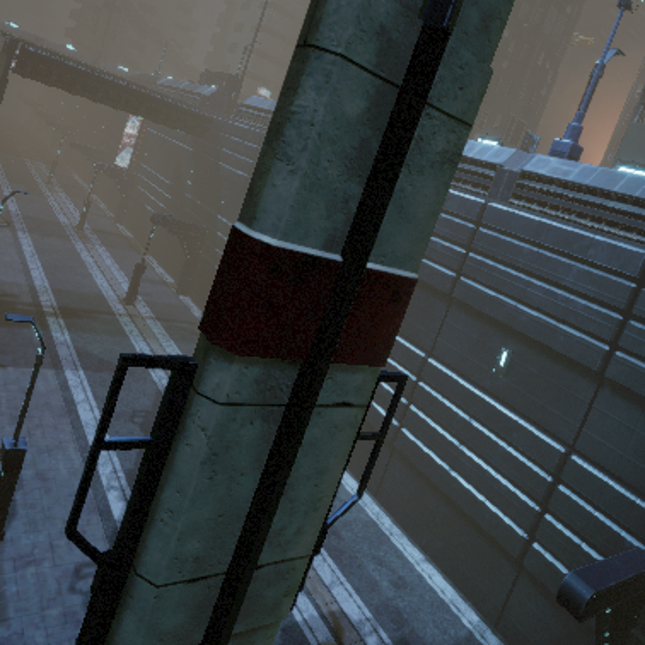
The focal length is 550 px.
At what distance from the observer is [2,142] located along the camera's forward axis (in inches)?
2866

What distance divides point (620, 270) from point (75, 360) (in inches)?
831

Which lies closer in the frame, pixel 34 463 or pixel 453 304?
pixel 34 463

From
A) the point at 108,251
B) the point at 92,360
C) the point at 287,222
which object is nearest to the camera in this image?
the point at 287,222

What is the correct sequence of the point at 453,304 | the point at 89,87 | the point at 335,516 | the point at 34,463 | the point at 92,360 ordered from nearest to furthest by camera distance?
the point at 335,516, the point at 34,463, the point at 453,304, the point at 92,360, the point at 89,87

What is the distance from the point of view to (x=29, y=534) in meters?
15.1

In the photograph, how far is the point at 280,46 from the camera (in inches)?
2643

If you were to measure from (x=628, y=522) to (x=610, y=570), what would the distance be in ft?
7.68

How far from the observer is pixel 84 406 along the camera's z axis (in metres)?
21.2

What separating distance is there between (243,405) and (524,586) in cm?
1448

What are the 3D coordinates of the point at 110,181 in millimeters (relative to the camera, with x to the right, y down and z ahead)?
(-21689, -14811, 56353)

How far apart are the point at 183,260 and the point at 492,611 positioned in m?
29.6

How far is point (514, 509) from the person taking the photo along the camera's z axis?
16.7 metres

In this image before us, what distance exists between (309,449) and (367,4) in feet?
15.1

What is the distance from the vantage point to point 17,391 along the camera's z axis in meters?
20.7

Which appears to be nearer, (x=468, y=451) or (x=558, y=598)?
(x=558, y=598)

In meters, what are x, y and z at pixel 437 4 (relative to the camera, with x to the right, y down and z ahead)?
(1.12, -3.11, 4.89)

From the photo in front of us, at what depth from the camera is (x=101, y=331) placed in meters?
27.7

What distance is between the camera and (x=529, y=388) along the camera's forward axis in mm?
16836

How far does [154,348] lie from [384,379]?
22644mm

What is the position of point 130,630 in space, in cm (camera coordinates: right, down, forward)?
(-190, 303, 614)

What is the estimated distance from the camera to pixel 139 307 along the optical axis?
3247 centimetres

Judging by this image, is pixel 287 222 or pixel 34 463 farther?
pixel 34 463
